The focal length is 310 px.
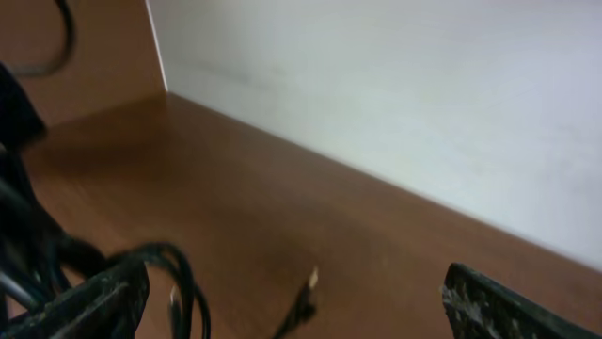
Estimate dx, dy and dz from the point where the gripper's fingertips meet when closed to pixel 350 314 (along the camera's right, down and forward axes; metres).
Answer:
(0.069, 0.161, 0.311)

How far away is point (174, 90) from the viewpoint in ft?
3.40

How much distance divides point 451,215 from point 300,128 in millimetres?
381

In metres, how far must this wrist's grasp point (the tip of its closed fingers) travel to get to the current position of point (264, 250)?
0.41

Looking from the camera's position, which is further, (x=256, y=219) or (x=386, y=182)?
(x=386, y=182)

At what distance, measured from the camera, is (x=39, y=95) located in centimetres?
78.7

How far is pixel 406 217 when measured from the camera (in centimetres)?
56.6

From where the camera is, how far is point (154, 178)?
2.120 feet

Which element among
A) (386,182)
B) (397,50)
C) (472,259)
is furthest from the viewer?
(386,182)

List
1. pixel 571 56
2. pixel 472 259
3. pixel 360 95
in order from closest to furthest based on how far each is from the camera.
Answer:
pixel 571 56
pixel 472 259
pixel 360 95

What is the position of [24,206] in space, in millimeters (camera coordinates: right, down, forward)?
(-113, 16, 125)

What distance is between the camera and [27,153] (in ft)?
2.35

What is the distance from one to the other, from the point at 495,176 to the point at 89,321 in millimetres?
583

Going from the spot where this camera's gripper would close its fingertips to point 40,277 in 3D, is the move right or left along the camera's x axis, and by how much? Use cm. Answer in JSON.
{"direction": "left", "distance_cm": 10.4}

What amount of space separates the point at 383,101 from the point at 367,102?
3.4cm

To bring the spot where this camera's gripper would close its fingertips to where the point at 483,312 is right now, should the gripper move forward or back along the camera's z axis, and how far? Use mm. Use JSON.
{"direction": "back", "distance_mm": 20}

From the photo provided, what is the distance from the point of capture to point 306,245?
504 millimetres

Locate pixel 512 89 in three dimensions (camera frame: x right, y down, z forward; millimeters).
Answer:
(314, -115, 445)

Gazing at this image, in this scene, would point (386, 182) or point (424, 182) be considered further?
point (386, 182)

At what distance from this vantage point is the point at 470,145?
1.692 ft

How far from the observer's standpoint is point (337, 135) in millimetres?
684

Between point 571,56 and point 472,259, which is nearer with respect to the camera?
point 571,56

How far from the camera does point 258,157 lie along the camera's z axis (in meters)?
0.72

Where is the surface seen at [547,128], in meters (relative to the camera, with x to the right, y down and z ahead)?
(0.362, -0.057, 0.439)

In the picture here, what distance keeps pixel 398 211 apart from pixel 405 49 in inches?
11.40

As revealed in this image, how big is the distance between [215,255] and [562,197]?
1.781 feet

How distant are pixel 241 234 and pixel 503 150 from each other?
0.45 metres
